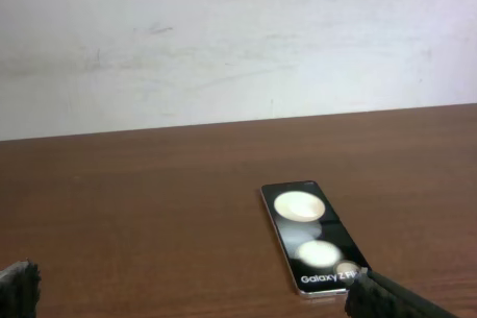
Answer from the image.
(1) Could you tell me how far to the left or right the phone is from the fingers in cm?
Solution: 11.7 cm right.
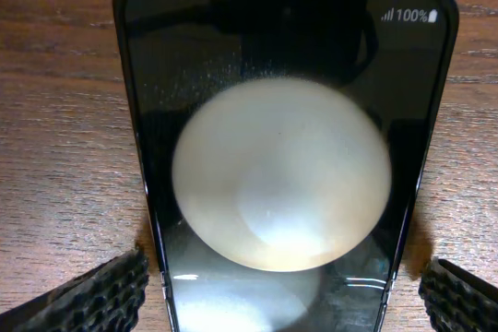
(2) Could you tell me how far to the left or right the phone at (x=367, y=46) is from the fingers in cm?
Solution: 1.8 cm right.
